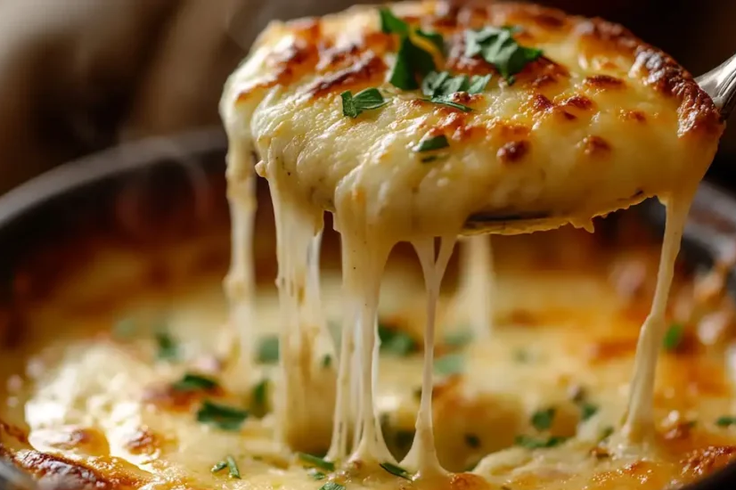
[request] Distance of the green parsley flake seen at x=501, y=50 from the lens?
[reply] approx. 22.3 centimeters
